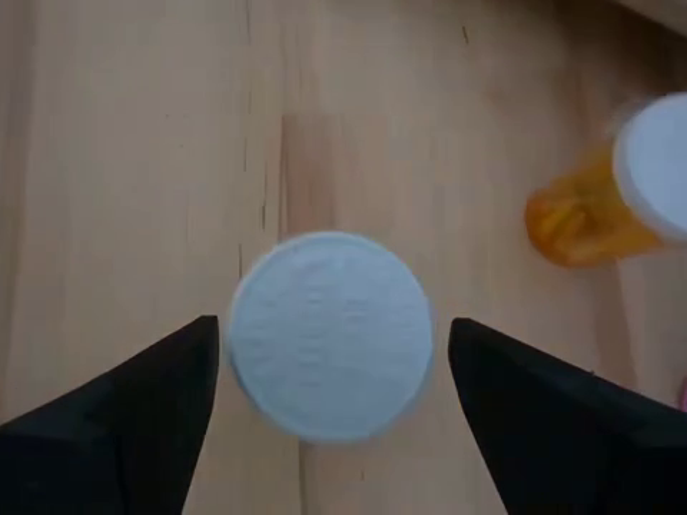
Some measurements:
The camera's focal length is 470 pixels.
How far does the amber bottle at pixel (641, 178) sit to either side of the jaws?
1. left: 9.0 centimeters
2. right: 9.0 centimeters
2.
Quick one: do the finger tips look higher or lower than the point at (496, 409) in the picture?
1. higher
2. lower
1.
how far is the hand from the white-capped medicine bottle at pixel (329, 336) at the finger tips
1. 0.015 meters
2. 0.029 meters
1.
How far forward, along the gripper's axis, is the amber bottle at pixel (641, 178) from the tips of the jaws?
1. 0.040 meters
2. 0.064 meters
1.
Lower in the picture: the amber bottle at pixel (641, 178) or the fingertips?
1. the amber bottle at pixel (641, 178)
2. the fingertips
2.
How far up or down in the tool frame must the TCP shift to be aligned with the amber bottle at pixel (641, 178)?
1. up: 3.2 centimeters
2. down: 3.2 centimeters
1.
